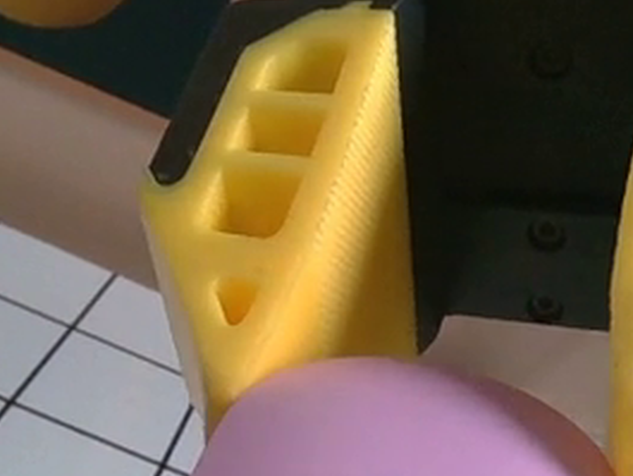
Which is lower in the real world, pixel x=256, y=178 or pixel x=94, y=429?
pixel x=94, y=429
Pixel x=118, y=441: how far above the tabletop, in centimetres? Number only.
0.0
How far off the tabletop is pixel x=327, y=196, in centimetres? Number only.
34.3
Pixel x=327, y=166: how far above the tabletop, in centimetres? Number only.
34.5
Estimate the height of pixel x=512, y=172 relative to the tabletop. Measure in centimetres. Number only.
34.1
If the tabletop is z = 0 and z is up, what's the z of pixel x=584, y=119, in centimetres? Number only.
35.5
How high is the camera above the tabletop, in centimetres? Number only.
38.4
